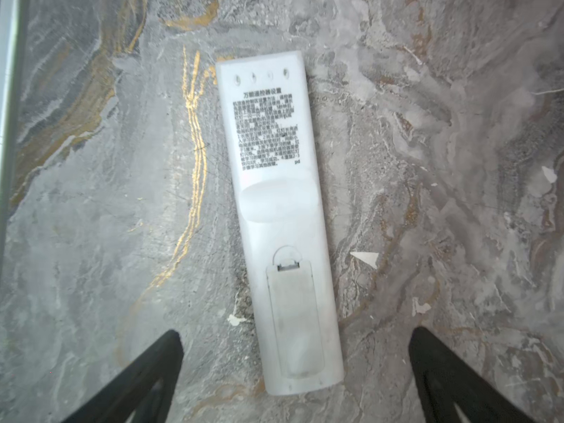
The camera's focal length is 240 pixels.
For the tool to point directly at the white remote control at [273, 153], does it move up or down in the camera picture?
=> up
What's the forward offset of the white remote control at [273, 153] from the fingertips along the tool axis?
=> about 6.5 cm
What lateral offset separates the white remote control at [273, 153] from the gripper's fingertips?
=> 0.9 cm to the left
